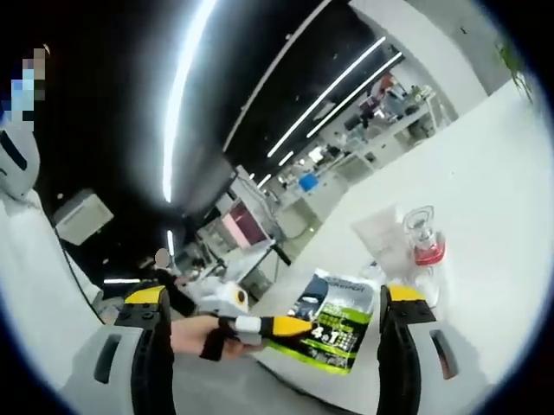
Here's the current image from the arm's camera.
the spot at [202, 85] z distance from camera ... 2030 millimetres
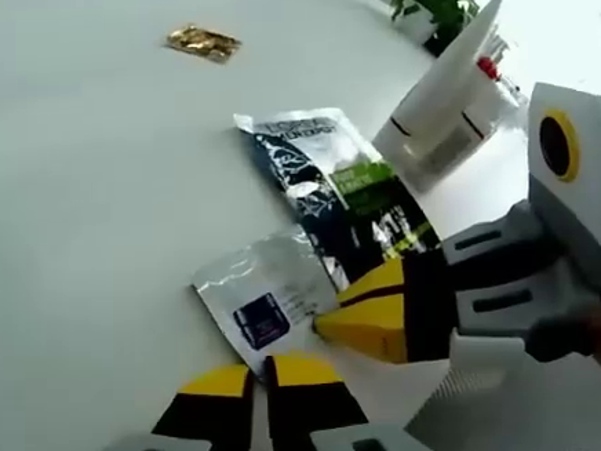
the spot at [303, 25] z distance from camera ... 370 millimetres
